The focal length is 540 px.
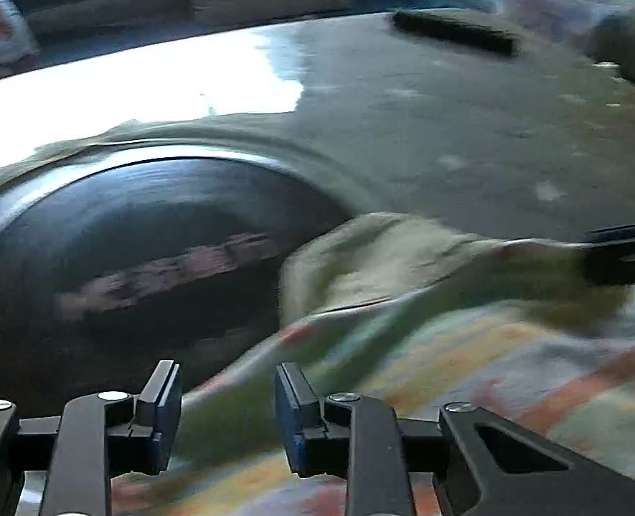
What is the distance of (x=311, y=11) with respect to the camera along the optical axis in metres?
1.779

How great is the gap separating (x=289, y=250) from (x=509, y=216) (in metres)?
0.143

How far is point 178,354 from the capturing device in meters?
0.230

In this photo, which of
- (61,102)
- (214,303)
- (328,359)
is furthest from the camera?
(61,102)

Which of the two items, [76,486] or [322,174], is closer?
[76,486]

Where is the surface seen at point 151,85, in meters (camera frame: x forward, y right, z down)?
(0.439, -0.145, -0.154)

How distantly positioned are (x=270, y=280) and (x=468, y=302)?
10.0 centimetres

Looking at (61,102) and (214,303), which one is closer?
(214,303)

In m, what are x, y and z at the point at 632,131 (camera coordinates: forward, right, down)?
(0.456, 0.321, -0.121)

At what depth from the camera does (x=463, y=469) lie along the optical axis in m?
0.079

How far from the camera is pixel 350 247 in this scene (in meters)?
0.269

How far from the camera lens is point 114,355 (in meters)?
0.225

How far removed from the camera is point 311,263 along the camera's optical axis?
26.1 centimetres

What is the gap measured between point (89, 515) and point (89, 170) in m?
0.314

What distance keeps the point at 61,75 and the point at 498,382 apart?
47.5 centimetres

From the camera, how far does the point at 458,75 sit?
506 millimetres

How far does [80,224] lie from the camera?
0.955 feet

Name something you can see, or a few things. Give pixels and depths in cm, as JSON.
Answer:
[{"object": "patterned cloth", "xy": [547, 387], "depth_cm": 19.1}]
